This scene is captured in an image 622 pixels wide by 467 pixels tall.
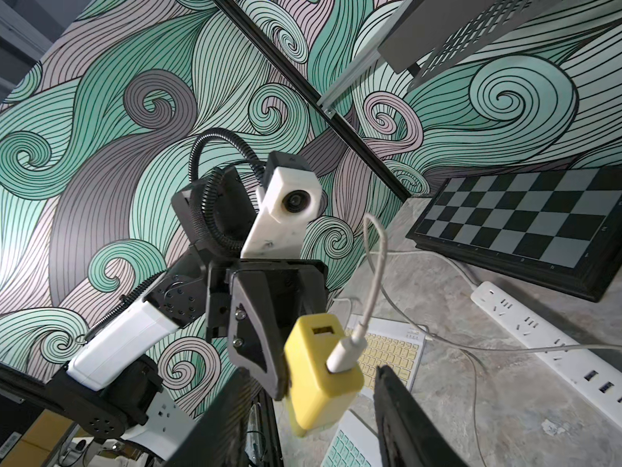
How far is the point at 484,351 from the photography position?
399 mm

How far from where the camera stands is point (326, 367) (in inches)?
4.94

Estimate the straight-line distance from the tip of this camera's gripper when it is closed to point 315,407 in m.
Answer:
0.036

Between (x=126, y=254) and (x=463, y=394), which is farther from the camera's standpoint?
(x=126, y=254)

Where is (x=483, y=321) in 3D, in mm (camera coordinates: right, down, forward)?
(280, 134, 432)

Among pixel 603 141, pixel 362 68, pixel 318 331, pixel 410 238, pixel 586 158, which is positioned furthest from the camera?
pixel 410 238

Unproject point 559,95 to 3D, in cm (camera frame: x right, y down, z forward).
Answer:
(34.7, -18.0, 36.8)

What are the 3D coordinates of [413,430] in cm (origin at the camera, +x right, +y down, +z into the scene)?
(2.5, 4.5, 6.5)

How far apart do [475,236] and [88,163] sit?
897 mm

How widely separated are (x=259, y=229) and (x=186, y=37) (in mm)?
719

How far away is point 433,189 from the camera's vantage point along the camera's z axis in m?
0.775

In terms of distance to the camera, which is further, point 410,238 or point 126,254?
point 126,254

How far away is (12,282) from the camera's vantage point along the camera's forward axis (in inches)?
25.08

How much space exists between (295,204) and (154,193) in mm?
657

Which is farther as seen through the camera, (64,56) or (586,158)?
(64,56)

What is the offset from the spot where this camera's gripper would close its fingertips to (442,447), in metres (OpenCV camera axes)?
(0.031, -0.004, -0.034)

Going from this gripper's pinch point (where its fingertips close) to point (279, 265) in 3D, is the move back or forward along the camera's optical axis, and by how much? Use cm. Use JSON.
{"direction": "forward", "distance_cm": 12.1}

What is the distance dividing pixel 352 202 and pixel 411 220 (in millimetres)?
192

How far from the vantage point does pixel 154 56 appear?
0.655m

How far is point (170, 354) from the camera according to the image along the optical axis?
0.765m

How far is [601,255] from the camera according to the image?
1.080ft

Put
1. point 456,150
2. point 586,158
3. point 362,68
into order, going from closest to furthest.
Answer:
1. point 586,158
2. point 362,68
3. point 456,150

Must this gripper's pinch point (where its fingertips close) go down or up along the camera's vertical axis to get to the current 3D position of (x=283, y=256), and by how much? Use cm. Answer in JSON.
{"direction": "up", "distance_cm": 3.1}

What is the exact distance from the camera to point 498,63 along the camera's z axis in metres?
0.386

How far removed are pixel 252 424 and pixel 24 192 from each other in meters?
0.820

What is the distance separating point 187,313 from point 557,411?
436mm

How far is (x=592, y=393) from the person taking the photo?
273mm
